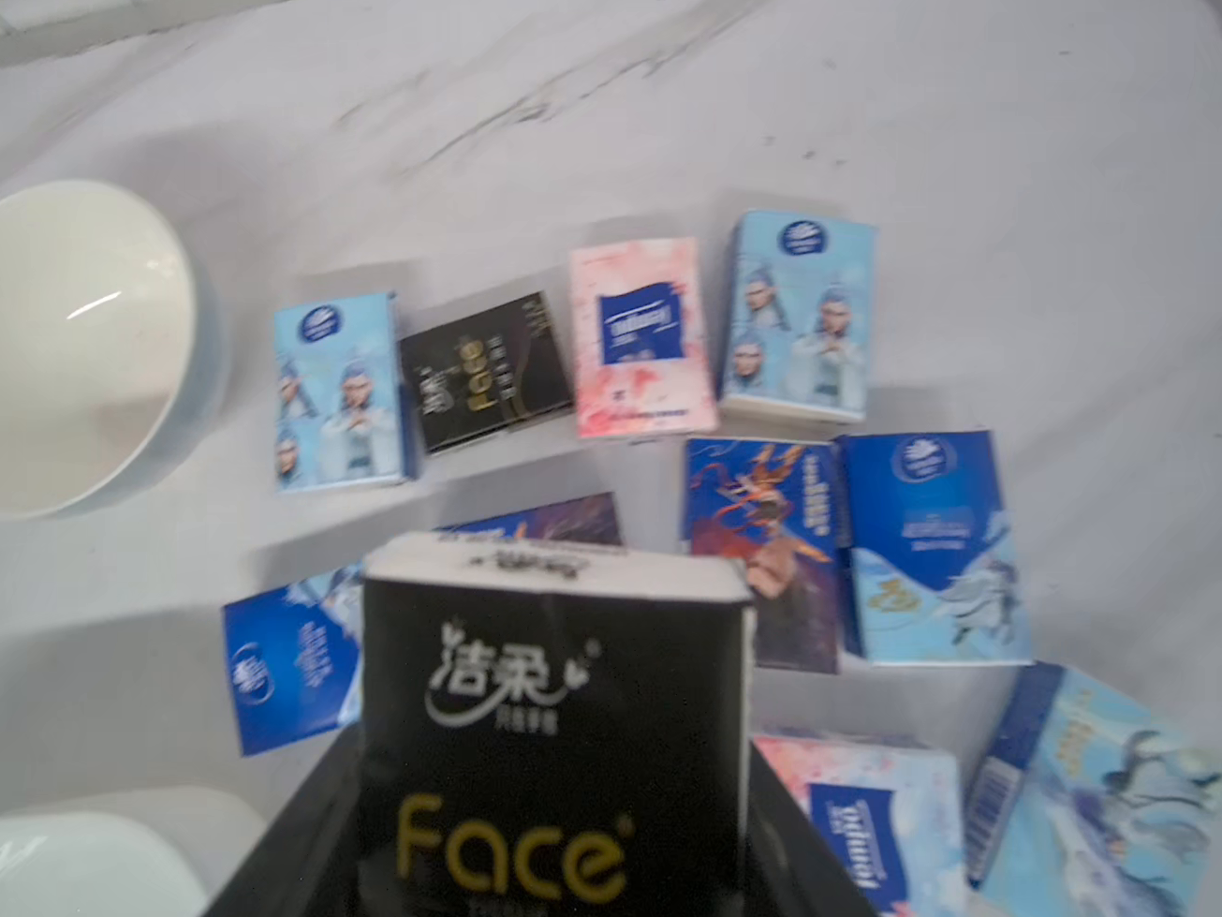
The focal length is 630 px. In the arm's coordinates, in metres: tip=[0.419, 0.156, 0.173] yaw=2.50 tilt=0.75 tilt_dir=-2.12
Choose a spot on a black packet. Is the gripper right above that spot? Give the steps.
Black packet: at (547, 690)
Where the gripper would land: (547, 753)
Error right in the image ≈ 0.002 m
Error up in the image ≈ 0.013 m
Image right, in the arm's axes = (cos(yaw), sin(yaw)) = (cos(2.50), sin(2.50)) = (-0.801, 0.598)
Image up, in the arm's axes = (-sin(yaw), cos(yaw)) = (-0.598, -0.801)
Move = error right × image right + error up × image up = 0.002 × (-0.801, 0.598) + 0.013 × (-0.598, -0.801) = (-0.009, -0.009) m
Goal = tip + move = (0.419, 0.156) + (-0.009, -0.009) = (0.410, 0.147) m
Distance to move = √((-0.009)² + (-0.009)²) = 0.013 m
Lined up (within 0.02 m)? 0.013 < 0.02, so yes
